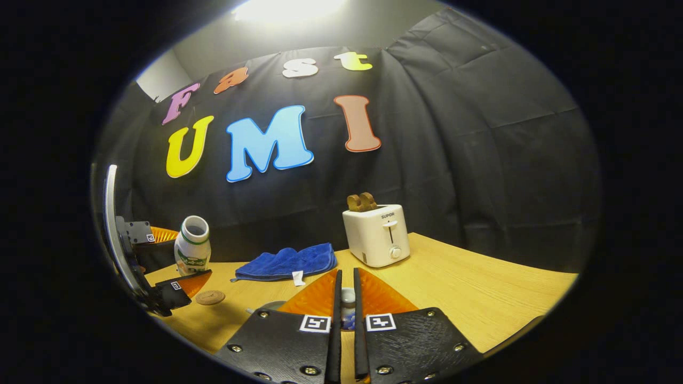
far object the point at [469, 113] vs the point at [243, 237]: the point at [243, 237]
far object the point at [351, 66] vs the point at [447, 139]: the point at [351, 66]
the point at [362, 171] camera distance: 71.4 centimetres
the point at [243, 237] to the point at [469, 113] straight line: 103.8 centimetres
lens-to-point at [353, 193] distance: 69.9 centimetres
